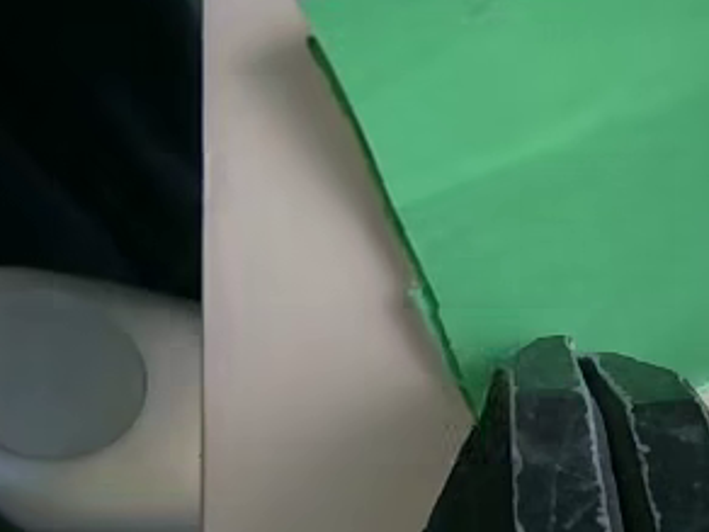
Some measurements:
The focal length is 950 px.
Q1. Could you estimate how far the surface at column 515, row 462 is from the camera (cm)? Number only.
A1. 6.8

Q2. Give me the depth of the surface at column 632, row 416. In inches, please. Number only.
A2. 2.8

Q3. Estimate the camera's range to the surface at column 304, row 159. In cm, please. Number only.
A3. 13.4

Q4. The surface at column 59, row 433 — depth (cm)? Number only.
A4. 29.2

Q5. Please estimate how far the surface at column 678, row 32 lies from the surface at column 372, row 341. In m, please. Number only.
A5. 0.061

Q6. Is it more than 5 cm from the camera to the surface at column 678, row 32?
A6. Yes

